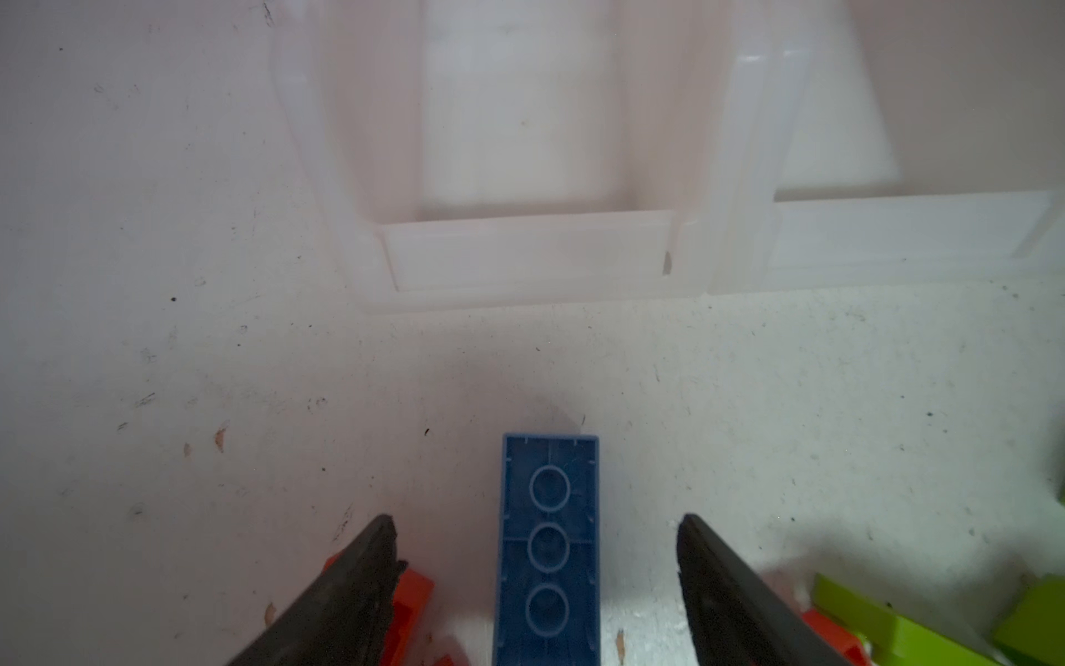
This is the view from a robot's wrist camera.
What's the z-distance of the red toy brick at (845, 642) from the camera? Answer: About 11.2 cm.
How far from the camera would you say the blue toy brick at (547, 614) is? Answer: It's about 11.5 cm away.
